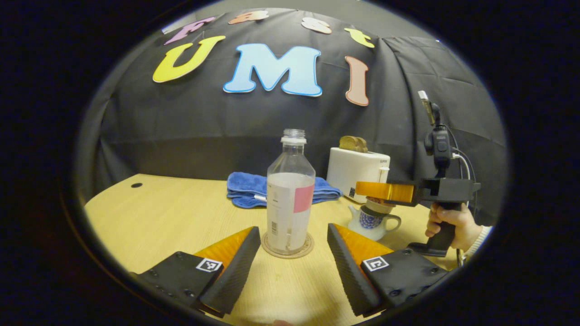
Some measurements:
Depth of point x=331, y=112 from the viewer, in inches? Answer: roughly 21.7 inches
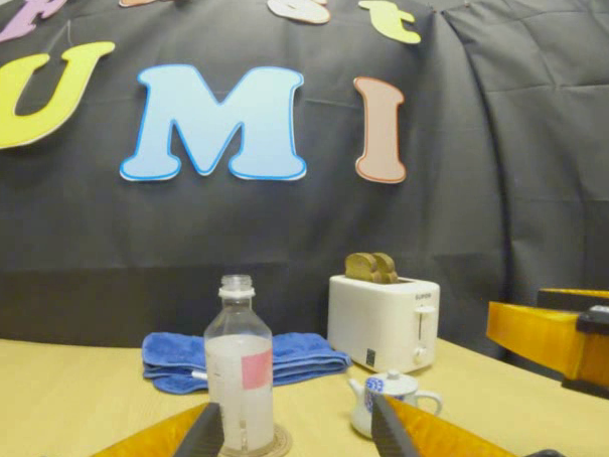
Depth of point x=105, y=99 from the viewer, in inches? Answer: roughly 22.4 inches
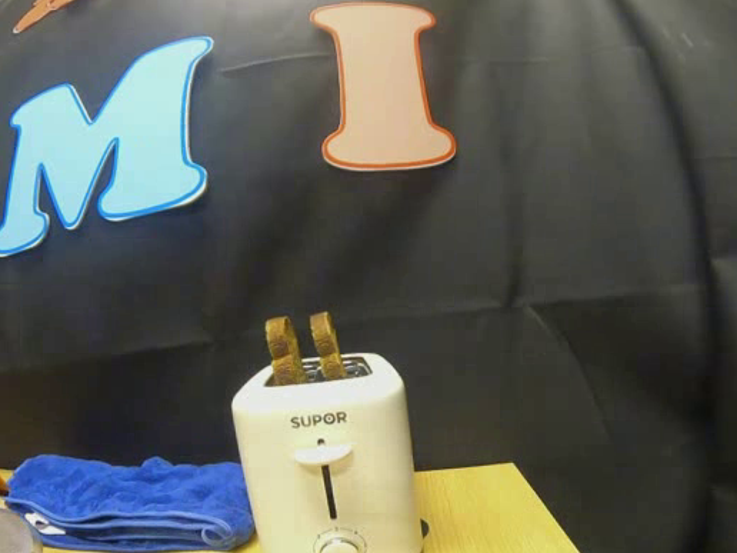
Depth of point x=102, y=516 from the viewer, in inches? Answer: roughly 12.8 inches
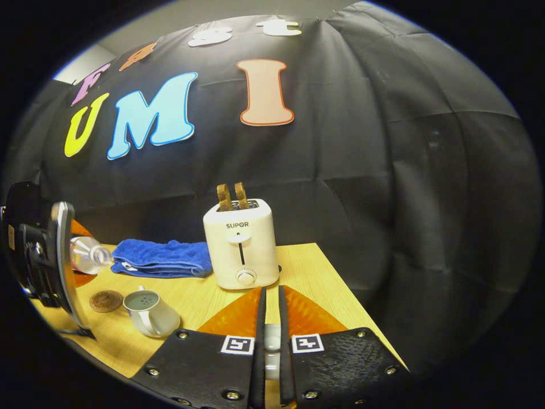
Depth of point x=250, y=76 from the viewer, in inches? Answer: roughly 17.8 inches
